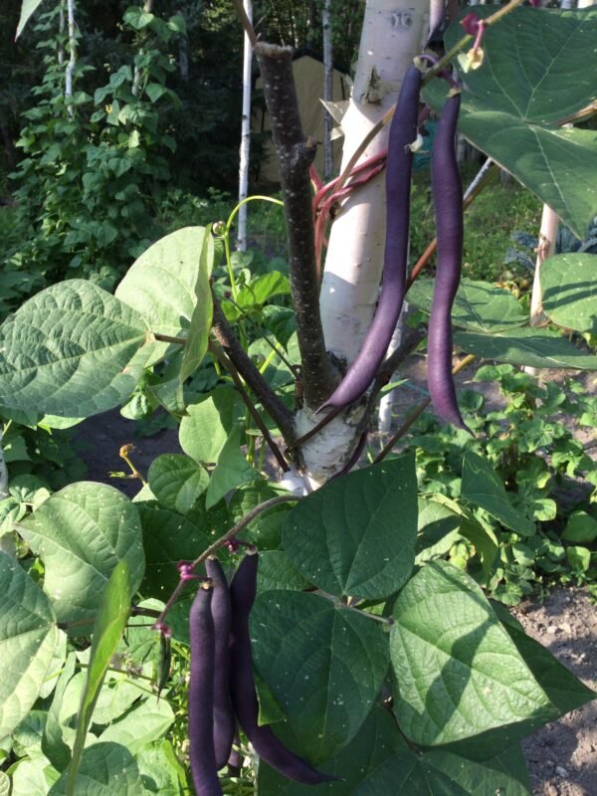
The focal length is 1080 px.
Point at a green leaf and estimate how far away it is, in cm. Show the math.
Position in the image: (456, 663)
Edges: (416, 575), (488, 728)
Size in pixels = √((488 - 416)² + (728 - 575)²) = 169 px
Real size ≈ 9.1 cm
Depth = focal length × real size / size in pixels = 1080 × 9.1 / 169 = 58.2 cm
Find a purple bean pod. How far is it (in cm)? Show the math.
Position in the image: (391, 245)
Edges: (355, 400), (418, 72)
Size in pixels = √((418 - 355)² + (400 - 72)²) = 334 px
Real size ≈ 15.2 cm
Depth = focal length × real size / size in pixels = 1080 × 15.2 / 334 = 49.1 cm
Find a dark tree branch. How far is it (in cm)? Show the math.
Position in the image: (297, 215)
Edges: (276, 45), (320, 403)
Size in pixels = √((320 - 276)² + (403 - 45)²) = 361 px
Real size ≈ 16.9 cm
Depth = focal length × real size / size in pixels = 1080 × 16.9 / 361 = 50.6 cm
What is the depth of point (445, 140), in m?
0.44
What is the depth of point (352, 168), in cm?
58.4
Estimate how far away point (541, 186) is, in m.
0.40
